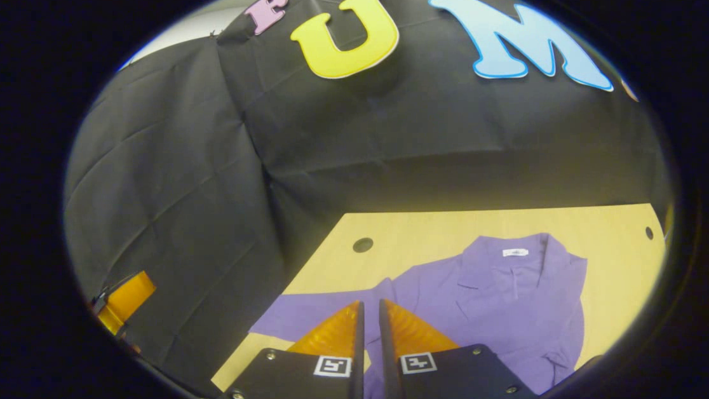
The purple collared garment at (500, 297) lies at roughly 9.4 inches from the camera.
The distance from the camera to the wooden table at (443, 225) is 18.8 inches.
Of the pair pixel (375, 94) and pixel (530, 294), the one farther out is pixel (375, 94).
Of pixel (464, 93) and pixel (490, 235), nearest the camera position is pixel (464, 93).
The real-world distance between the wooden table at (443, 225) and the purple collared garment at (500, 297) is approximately 10.4 inches.
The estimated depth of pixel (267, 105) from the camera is 23.0 inches.
